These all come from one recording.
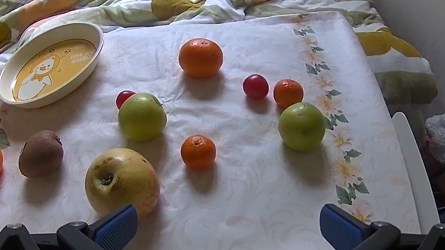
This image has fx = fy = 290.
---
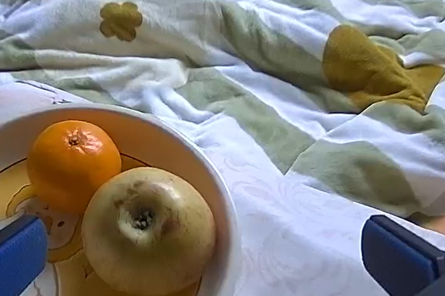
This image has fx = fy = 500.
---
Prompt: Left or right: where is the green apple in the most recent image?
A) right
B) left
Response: B

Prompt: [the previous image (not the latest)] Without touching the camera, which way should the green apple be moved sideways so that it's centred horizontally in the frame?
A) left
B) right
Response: B

